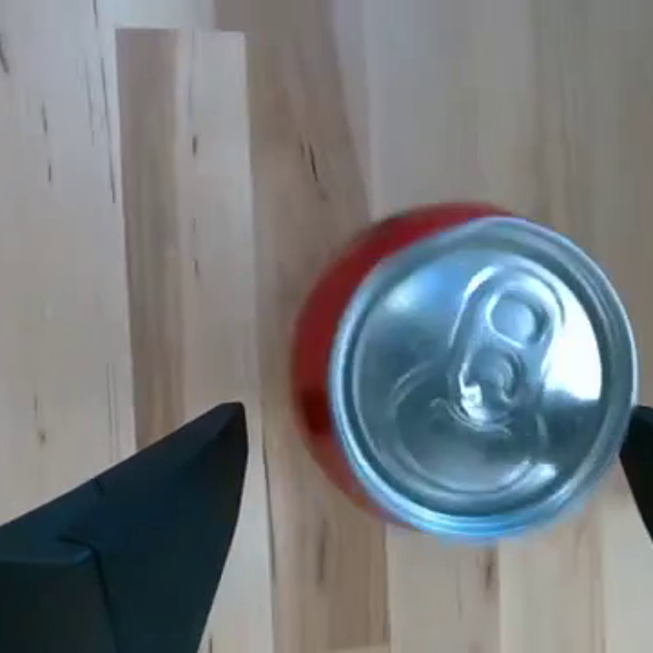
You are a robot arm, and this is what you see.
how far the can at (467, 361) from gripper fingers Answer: Around 0.6 in to the can at (467, 361).
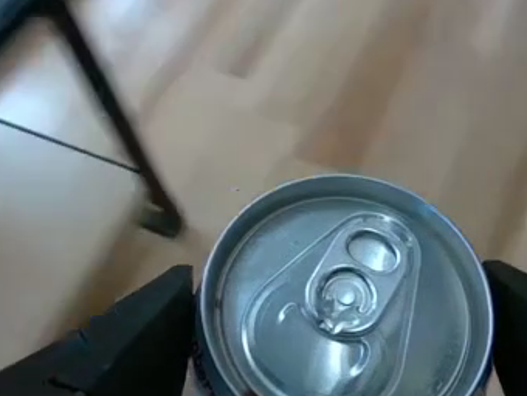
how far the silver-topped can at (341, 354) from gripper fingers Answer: Around 0.9 in to the silver-topped can at (341, 354).
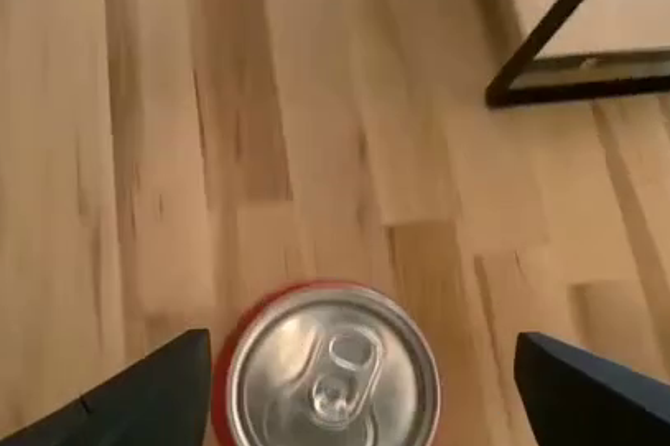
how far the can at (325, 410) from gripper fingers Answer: Around 1.2 in to the can at (325, 410).
